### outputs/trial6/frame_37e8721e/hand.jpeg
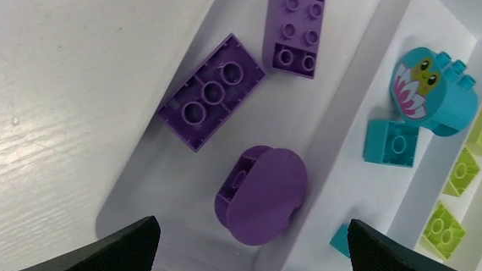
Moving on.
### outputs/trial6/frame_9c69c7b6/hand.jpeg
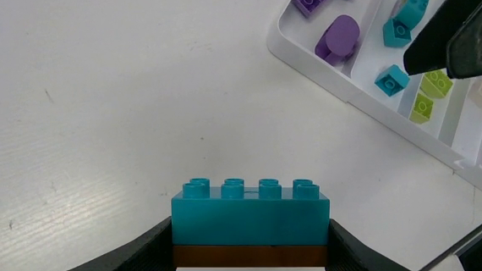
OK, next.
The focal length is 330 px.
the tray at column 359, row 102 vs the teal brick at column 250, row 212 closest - The teal brick.
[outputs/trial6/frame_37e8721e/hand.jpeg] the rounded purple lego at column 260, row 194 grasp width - 4.6 cm.
